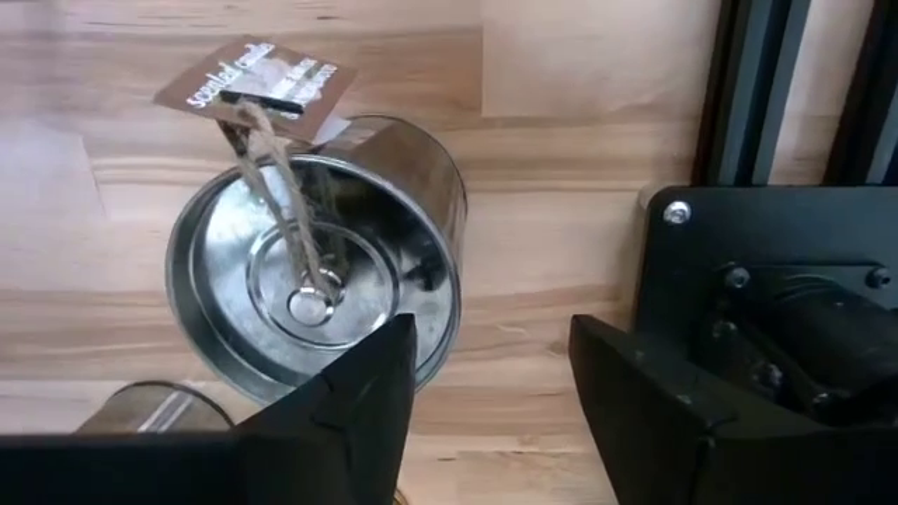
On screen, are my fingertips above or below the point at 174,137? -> Below
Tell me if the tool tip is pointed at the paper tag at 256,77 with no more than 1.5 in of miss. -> Nope
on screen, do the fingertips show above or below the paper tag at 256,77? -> Below
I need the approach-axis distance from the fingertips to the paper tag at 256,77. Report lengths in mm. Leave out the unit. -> 28
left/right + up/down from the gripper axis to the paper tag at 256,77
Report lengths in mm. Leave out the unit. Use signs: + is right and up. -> [-63, 57]
